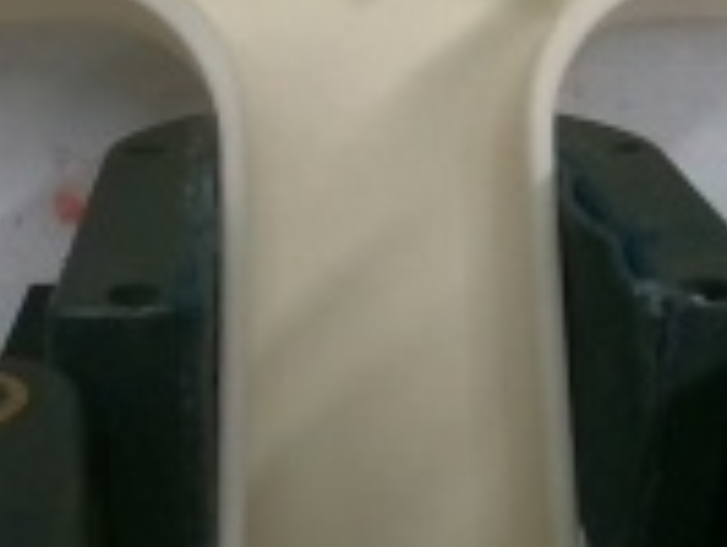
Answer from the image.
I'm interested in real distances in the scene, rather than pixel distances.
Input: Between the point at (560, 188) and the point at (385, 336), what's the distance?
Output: Close to 18 mm.
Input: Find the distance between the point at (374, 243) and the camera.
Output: The point at (374, 243) sits about 98 mm away.
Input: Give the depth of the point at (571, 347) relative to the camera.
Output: Close to 88 mm.
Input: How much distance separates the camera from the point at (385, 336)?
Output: Maybe 97 mm.
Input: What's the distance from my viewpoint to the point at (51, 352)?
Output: That's 72 mm.
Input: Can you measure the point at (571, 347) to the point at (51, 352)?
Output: Just about 38 mm.
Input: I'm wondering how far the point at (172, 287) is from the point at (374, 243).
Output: They're about 28 mm apart.
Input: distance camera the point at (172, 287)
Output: It's roughly 73 mm from the lens.
